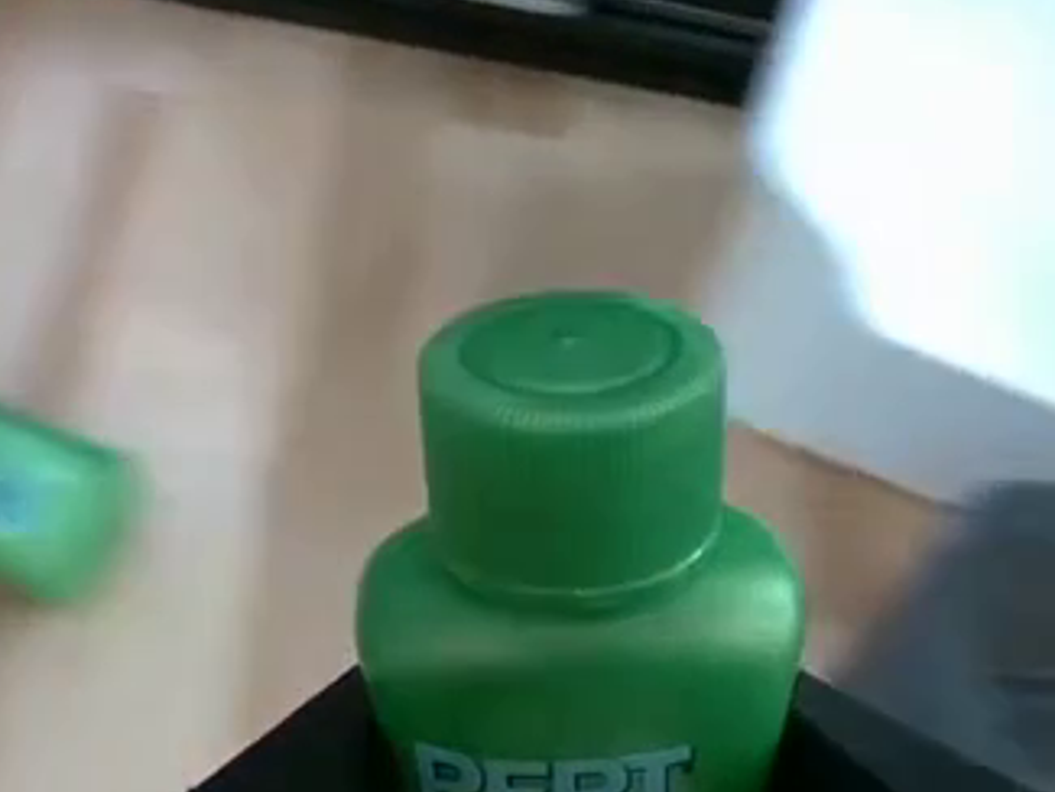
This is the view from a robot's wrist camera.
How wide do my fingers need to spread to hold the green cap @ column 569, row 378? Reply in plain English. Around 0.9 inches across.
